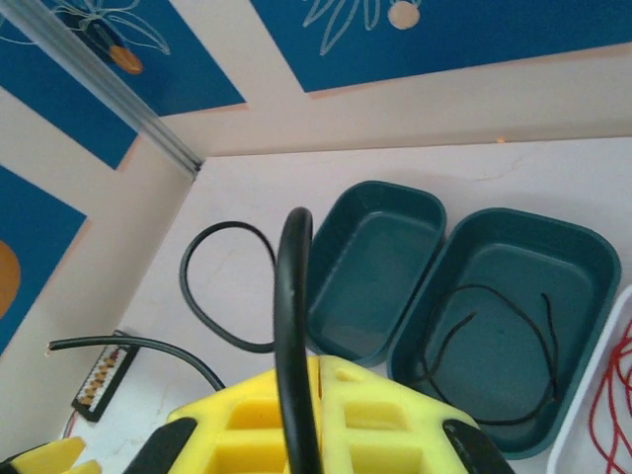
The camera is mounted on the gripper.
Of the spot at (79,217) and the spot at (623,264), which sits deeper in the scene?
It's the spot at (79,217).
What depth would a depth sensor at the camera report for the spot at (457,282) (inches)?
It's about 19.0 in away.
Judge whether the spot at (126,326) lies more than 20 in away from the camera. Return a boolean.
True
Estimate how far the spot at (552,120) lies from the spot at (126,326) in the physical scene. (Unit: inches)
Just about 30.6 in.
